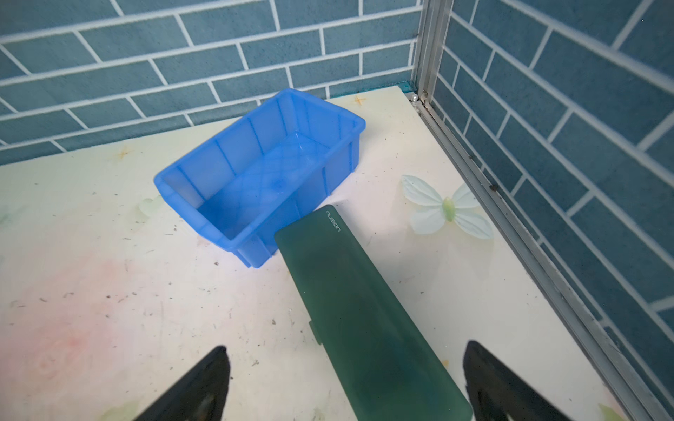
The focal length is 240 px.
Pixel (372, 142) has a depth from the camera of 351 millimetres.
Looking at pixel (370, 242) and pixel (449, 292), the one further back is pixel (370, 242).
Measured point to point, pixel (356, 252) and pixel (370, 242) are 35 millimetres apart.
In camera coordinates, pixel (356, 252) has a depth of 230 millimetres.
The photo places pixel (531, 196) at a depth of 290 millimetres.
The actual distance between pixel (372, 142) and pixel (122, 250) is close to 342 millimetres.
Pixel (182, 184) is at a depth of 266 millimetres.
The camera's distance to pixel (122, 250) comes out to 274 millimetres.
